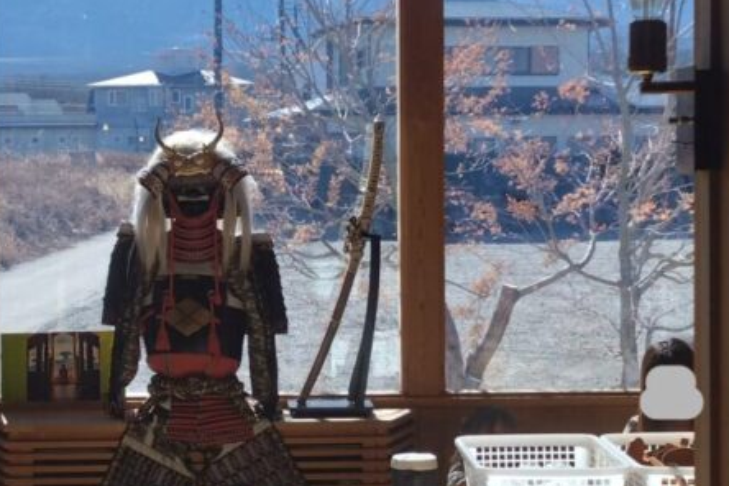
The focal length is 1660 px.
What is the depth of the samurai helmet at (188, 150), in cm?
523.8
